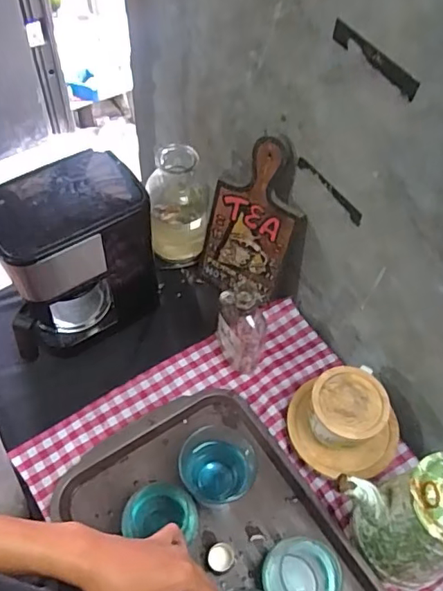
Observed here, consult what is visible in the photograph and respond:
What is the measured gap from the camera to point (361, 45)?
1.763 feet

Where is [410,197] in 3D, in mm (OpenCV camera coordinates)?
(204, -105, 561)

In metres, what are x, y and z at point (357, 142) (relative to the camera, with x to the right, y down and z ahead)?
(0.156, -0.175, 0.599)

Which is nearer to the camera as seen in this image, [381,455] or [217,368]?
[381,455]

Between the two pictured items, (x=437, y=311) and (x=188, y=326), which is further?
(x=188, y=326)

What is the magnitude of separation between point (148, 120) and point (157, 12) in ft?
0.661

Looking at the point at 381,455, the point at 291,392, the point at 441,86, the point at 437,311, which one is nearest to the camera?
the point at 441,86

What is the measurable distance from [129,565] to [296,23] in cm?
58.8

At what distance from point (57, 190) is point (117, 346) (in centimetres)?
27.7

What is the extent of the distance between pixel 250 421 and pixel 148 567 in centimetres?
34.7

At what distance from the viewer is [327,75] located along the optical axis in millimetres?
588

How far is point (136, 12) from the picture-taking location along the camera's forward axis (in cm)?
90.6

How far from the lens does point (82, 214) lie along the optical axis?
0.634m

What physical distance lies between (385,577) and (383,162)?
512 millimetres

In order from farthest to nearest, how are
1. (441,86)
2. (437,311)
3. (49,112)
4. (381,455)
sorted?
(49,112)
(381,455)
(437,311)
(441,86)

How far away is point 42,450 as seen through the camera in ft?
2.361

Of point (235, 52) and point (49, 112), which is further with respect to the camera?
point (49, 112)

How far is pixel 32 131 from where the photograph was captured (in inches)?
80.66

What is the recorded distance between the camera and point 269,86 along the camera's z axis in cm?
69.5

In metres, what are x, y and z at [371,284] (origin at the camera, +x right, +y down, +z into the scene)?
(0.203, -0.014, 0.699)

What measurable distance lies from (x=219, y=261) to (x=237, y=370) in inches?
7.31

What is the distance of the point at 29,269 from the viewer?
60.7cm

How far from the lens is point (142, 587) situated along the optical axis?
1.385 feet
